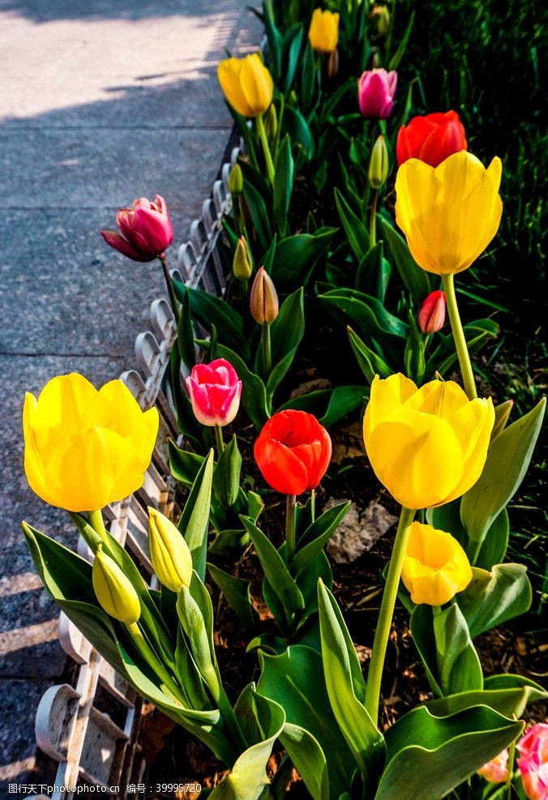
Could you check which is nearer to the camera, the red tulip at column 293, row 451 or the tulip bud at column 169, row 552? tulip bud
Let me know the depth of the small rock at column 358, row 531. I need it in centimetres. 90.9
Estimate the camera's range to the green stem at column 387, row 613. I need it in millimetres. 521
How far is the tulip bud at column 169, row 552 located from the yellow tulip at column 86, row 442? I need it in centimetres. 8.5
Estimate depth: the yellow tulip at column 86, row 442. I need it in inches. 19.0
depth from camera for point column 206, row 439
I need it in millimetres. 853
